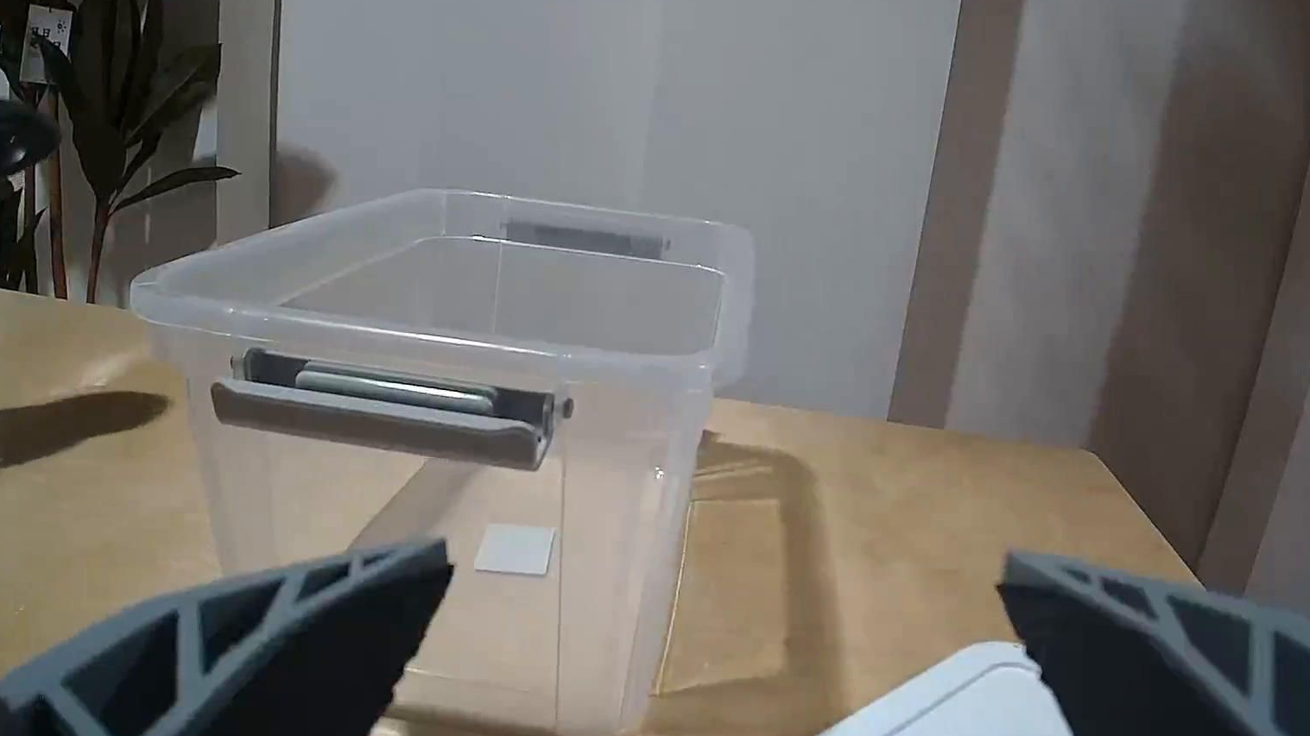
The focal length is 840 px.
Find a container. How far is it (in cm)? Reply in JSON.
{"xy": [487, 376], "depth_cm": 23.8}
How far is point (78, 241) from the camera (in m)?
1.451
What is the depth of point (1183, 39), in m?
1.571
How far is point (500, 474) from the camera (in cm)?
25.3
